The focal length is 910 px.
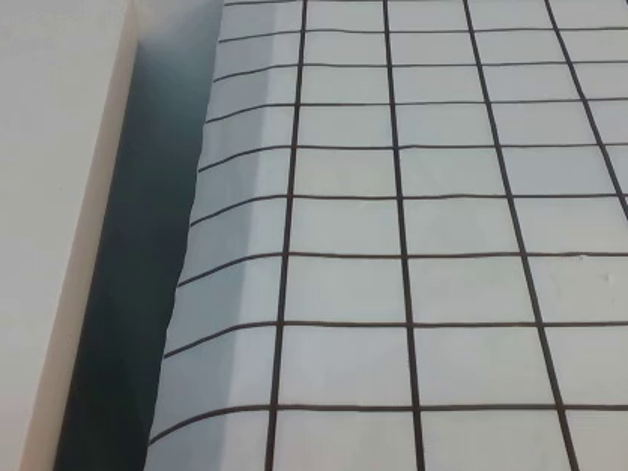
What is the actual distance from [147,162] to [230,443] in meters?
0.370

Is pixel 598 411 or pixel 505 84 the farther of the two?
pixel 505 84

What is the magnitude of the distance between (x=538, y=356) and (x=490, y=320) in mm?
26

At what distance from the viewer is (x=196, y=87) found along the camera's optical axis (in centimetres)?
65.0

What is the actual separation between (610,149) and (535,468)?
0.214 metres

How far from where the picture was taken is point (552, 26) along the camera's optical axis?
1.917ft

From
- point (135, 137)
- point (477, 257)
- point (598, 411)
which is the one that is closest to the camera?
point (598, 411)

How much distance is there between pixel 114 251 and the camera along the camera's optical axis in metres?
0.680

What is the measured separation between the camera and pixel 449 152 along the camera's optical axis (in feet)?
1.567

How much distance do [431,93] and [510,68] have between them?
57 millimetres

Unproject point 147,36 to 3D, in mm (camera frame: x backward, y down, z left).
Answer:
(-626, -134, 111)

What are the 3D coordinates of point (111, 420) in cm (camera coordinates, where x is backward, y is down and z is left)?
(-62.1, 12.5, 13.5)

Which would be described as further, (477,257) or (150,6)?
(150,6)

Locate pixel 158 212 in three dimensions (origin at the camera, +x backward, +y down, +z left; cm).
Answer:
(-68.8, -1.7, 11.6)

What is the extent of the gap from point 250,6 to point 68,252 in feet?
0.865

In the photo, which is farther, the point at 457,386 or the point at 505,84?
the point at 505,84

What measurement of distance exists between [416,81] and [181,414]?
26.2cm

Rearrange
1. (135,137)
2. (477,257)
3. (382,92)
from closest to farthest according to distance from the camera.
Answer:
(477,257) < (382,92) < (135,137)

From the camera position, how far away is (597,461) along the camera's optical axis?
0.332m

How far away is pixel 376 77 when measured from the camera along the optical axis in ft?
1.754

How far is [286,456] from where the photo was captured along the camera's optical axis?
333 mm

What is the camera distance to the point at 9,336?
1.193 ft

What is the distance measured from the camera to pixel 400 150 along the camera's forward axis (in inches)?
18.82
